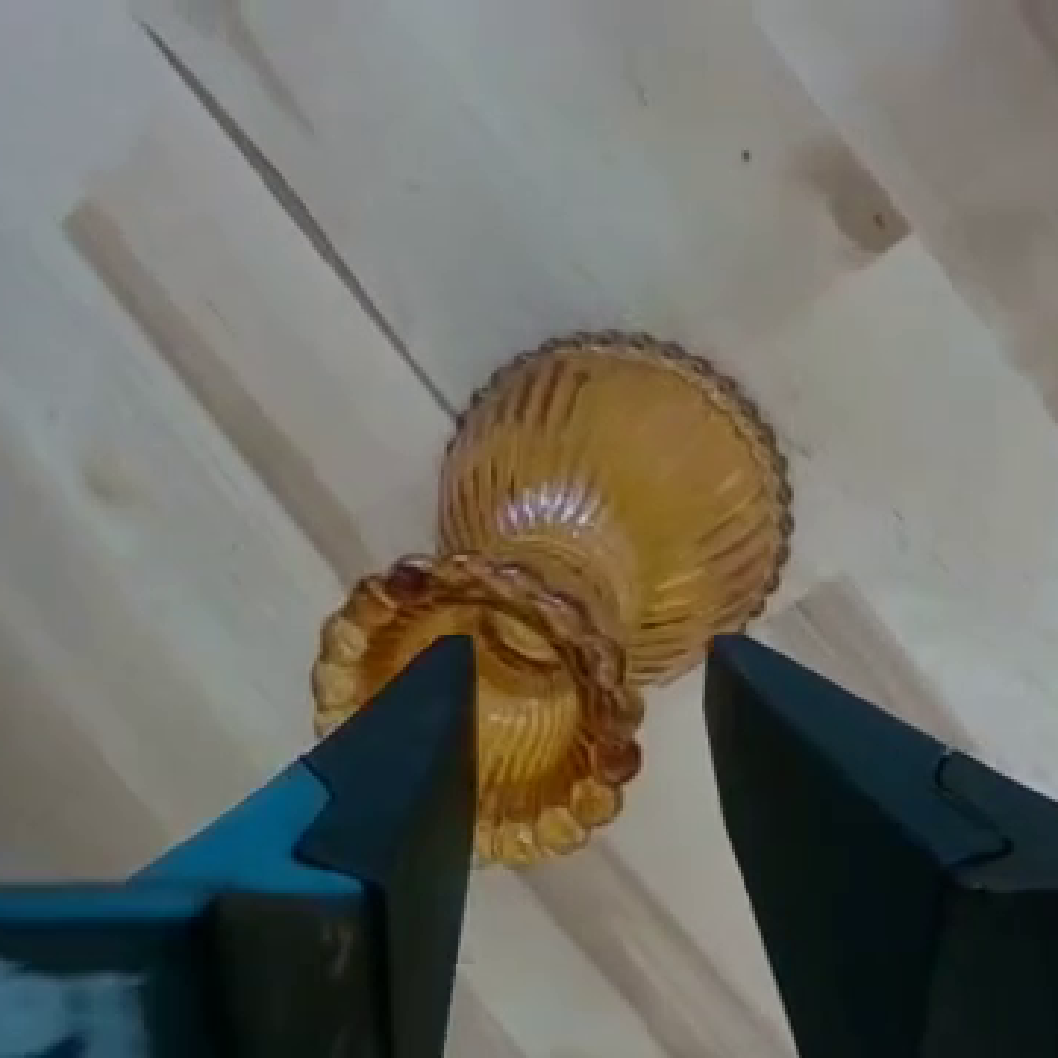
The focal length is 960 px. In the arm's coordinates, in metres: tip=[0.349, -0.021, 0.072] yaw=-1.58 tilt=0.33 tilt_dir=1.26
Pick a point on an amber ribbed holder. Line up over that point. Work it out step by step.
Amber ribbed holder: pixel (615, 468)
Spot straight below the gripper: (616, 689)
Gap right in the image ≈ -0.010 m
Gap up in the image ≈ 0.016 m
Image right, in the arm's axes = (cos(yaw), sin(yaw)) = (cos(-1.58), sin(-1.58)) = (-0.009, -1.000)
Image up, in the arm's axes = (-sin(yaw), cos(yaw)) = (1.000, -0.009)
Move = gap right × image right + gap up × image up = -0.010 × (-0.009, -1.000) + 0.016 × (1.000, -0.009) = (0.016, 0.010) m
Target = tip + move = (0.349, -0.021) + (0.016, 0.010) = (0.365, -0.011) m
Distance to move = √(0.016² + 0.010²) = 0.019 m
Lined up to begin with (within 0.02 m)? 0.019 < 0.02, so yes
